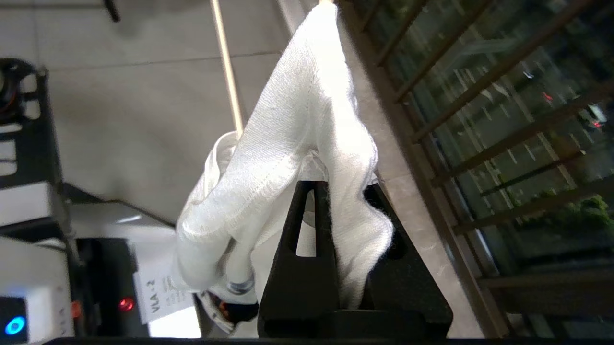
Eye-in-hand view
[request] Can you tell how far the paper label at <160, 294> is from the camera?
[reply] 0.605 m
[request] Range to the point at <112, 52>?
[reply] 1.098 m
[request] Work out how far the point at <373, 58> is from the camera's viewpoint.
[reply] 0.919 m
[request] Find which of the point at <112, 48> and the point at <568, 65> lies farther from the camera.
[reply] the point at <112, 48>
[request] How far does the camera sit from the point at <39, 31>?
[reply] 1.057 m
